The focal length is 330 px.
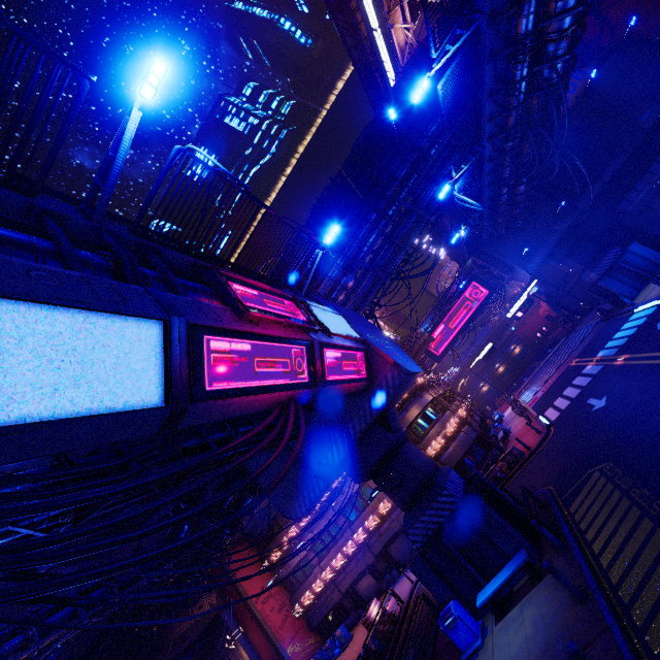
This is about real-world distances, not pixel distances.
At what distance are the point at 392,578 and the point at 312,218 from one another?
29.8 metres

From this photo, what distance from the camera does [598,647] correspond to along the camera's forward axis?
23.4ft

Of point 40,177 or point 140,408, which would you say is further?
point 40,177

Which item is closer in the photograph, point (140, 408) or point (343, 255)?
point (140, 408)

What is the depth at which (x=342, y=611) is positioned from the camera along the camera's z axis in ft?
99.5

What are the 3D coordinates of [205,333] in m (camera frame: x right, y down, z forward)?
(-2.31, 0.07, 6.14)

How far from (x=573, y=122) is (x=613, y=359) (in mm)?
23156

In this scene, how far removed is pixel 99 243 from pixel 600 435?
19.8 meters

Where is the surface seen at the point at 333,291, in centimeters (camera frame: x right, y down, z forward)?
(28, -299, 2553)

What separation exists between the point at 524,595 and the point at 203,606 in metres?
29.5

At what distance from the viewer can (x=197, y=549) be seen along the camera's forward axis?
20781 millimetres

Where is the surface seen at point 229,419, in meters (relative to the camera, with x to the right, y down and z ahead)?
(-3.57, 3.17, 11.73)

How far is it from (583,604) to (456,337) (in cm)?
4499

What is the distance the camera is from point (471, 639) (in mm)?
11094

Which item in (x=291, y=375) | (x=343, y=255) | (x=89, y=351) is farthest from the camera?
(x=343, y=255)

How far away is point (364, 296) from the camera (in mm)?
24281

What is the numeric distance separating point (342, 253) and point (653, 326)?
19.5 meters

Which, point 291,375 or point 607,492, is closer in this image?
point 291,375

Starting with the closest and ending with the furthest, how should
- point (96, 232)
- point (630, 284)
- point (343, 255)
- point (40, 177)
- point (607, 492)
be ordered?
point (40, 177), point (96, 232), point (607, 492), point (343, 255), point (630, 284)

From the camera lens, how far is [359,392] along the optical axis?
14453mm

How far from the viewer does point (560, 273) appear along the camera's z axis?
45.7 metres

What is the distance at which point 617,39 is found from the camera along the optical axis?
95.3 ft

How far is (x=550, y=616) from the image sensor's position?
357 inches
